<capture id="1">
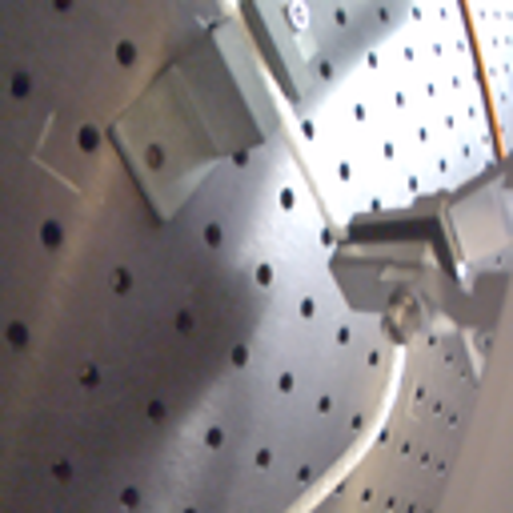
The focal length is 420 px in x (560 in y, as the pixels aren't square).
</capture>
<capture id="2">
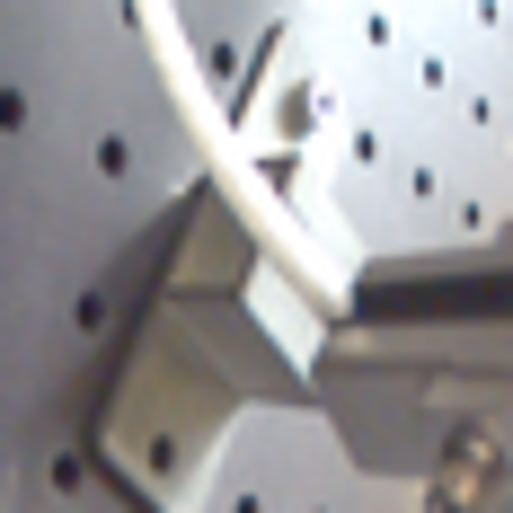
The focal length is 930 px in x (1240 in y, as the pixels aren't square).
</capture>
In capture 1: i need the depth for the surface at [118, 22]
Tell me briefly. The camera is 123 mm from the surface at [118, 22].
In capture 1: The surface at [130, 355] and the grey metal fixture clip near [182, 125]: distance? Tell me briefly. I get 58 mm.
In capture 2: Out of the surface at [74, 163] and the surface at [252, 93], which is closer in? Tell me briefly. It looks like the surface at [74, 163] is nearer.
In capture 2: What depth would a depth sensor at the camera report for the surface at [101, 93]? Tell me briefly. Looks like 189 mm.
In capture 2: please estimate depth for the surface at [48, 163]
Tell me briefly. About 180 mm.
